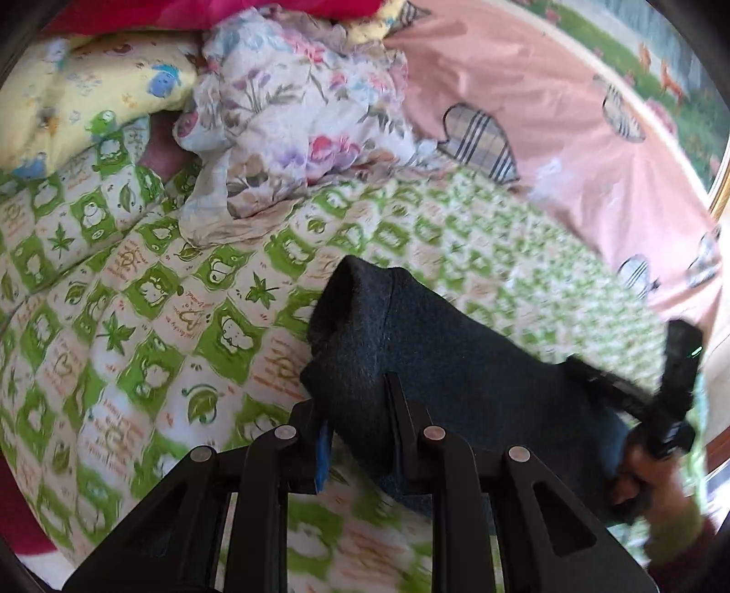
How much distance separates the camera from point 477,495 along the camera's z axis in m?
0.050

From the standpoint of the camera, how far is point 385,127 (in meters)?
0.336

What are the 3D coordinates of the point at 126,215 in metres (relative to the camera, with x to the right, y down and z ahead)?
(-0.206, -0.080, 0.175)

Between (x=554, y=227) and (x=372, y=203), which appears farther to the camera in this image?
(x=554, y=227)

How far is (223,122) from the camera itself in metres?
0.188

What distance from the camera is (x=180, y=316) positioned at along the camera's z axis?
15.6 cm

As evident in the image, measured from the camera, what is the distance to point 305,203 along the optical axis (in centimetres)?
26.5

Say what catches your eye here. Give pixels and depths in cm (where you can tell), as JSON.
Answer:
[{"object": "floral pillow", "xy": [297, 114], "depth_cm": 22.3}, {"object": "green-and-white patterned bed sheet", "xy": [137, 319], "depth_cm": 14.0}, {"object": "yellow cartoon pillow", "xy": [91, 91]}]

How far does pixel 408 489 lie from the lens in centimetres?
6.3

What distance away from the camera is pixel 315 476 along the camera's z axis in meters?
0.066

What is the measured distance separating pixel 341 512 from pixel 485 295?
265 millimetres

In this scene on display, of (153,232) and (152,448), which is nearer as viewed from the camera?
(152,448)

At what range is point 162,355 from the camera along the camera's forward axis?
0.137 m

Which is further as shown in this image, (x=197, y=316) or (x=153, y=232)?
(x=153, y=232)

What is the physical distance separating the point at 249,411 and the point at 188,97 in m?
0.257

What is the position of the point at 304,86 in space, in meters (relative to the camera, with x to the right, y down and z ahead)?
(-0.056, -0.225, 0.219)

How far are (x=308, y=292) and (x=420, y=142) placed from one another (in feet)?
1.301

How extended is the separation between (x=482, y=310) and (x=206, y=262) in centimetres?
26.7
